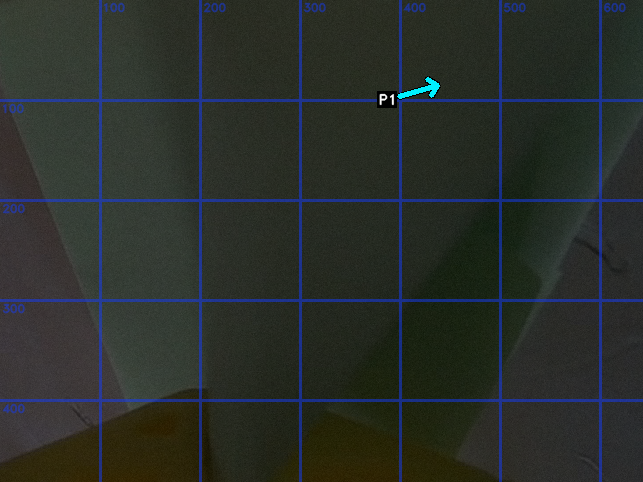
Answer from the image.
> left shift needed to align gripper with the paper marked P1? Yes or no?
no
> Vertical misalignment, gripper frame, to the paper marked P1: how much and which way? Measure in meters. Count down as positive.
-0.047
